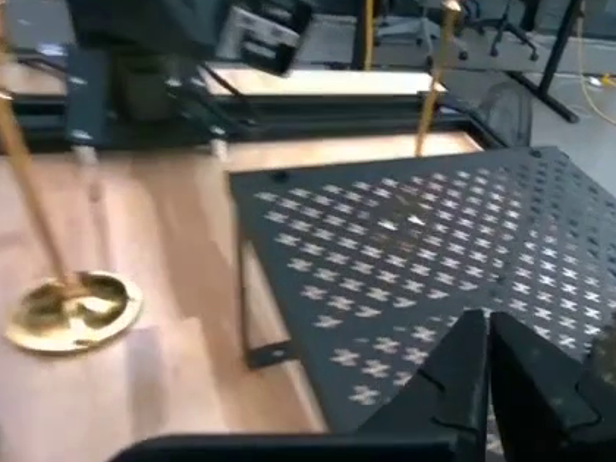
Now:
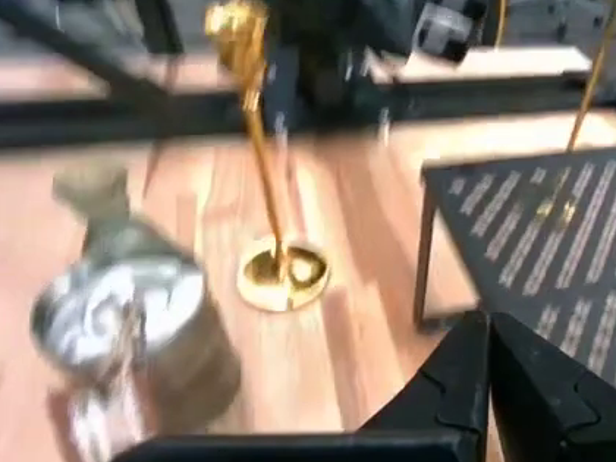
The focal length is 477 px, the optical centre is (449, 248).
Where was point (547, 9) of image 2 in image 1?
[416, 42]
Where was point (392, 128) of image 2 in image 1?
[230, 148]
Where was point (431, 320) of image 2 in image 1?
[263, 352]
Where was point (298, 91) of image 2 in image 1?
[108, 102]
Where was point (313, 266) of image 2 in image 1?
[115, 298]
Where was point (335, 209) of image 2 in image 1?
[151, 233]
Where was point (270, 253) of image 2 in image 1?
[53, 285]
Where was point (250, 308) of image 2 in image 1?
[21, 352]
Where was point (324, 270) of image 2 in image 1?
[131, 302]
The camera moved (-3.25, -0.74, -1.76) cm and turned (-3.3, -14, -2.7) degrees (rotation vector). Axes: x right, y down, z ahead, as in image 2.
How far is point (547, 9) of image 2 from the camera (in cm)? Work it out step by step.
In image 1: (416, 42)
Lens distortion: small
Corrected for the turn = (416, 42) rotated by (3.3, 14, 2.7) degrees = (545, 6)
Shift in y = 6 - 9 = -3 px, too small to triangulate
Depth by eye ≈ 350.4 cm
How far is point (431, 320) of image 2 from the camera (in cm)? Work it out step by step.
In image 1: (263, 352)
Lens distortion: small
Corrected for the turn = (263, 352) rotated by (3.3, 14, 2.7) degrees = (385, 312)
Shift in x = 385 - 431 = -46 px
Pixels from centre = 385 - 449 = -64 px
Depth = (focal length · move right - pixels from centre · move ahead) / shift = (477 · (-3.25) - (-64) · (-1.76)) / (-46) = (-1550.25 - 112.64) / (-46) = -1662.89 / (-46) = 36.1 cm
